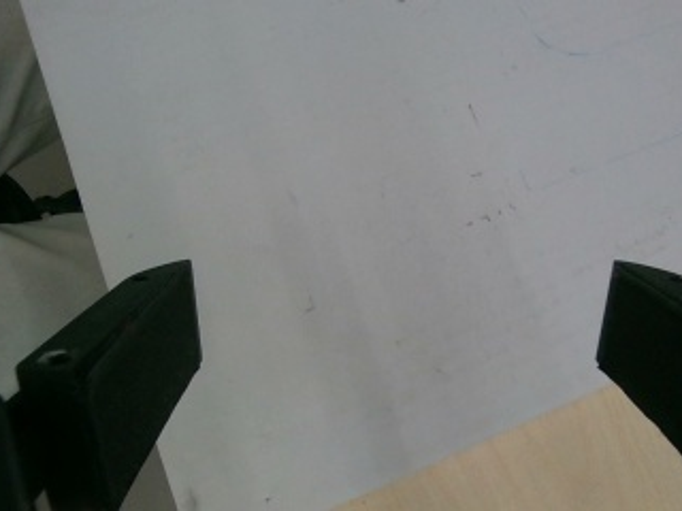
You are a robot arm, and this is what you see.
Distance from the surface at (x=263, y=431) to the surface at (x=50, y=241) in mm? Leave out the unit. 273
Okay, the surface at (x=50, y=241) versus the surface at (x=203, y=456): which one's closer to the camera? surface at (x=203, y=456)
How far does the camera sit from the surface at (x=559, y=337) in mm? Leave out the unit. 265
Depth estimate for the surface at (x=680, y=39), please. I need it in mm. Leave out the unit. 305
